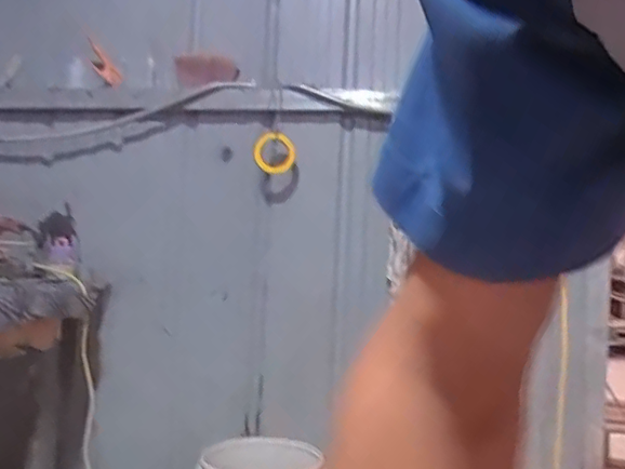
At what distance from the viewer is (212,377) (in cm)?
205.3

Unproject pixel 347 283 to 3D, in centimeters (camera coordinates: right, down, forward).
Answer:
(9.6, 13.5, 171.9)

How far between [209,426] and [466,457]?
1.94 m

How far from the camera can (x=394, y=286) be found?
1592 mm

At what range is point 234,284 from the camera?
195.0cm

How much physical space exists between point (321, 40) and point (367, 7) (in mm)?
155

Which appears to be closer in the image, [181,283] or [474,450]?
[474,450]

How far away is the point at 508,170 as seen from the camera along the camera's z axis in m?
0.23

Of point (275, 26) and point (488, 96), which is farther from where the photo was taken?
point (275, 26)

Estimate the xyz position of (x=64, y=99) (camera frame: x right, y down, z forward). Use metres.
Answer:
(-0.724, -0.393, 1.828)

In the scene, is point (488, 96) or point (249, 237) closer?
point (488, 96)

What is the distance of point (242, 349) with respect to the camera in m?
2.08

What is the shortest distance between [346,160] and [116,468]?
1151 millimetres

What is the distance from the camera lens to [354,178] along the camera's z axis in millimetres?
1750

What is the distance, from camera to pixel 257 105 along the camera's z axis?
68.72 inches

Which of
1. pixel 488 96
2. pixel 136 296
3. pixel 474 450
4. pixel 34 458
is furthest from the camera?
pixel 136 296

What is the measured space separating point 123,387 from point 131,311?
23.0 centimetres

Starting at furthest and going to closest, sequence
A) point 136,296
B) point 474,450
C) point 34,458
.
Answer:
point 136,296
point 34,458
point 474,450

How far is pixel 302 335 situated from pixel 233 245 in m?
0.34

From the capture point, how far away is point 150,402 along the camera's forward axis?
76.76 inches

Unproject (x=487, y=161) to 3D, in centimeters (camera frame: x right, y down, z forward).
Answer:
(6.4, -2.7, 22.8)

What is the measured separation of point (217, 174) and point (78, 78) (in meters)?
0.47

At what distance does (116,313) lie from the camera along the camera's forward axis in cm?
184.1
